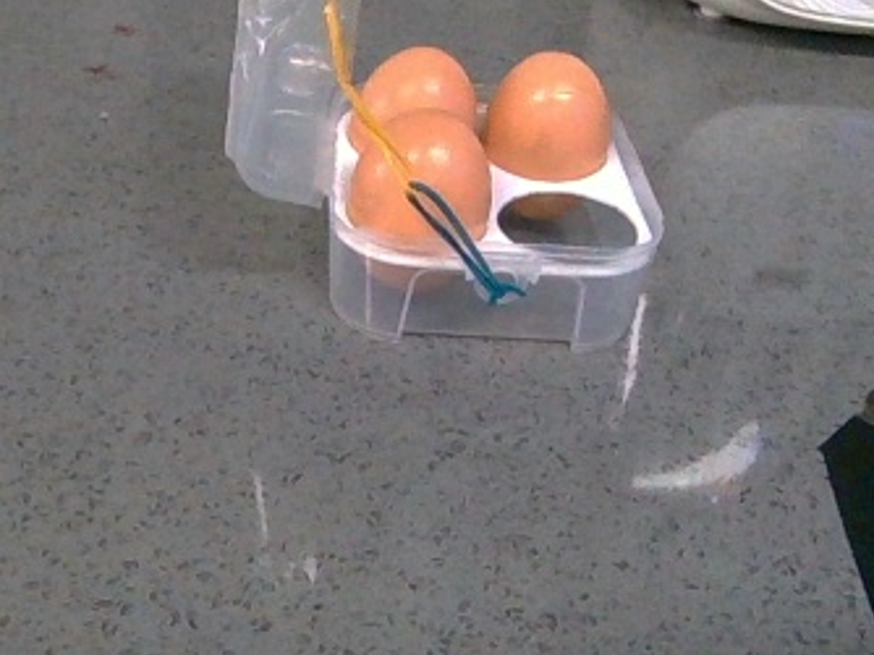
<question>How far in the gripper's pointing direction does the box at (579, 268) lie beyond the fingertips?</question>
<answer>17.3 cm</answer>
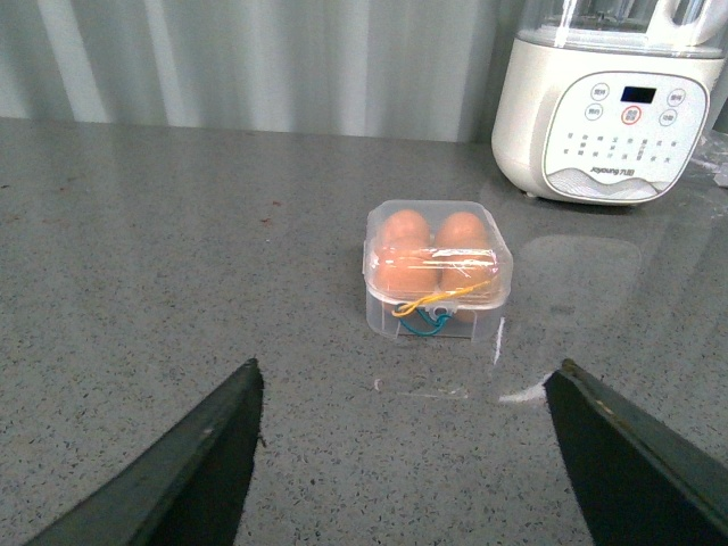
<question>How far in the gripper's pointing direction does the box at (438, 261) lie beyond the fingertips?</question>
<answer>18.8 cm</answer>
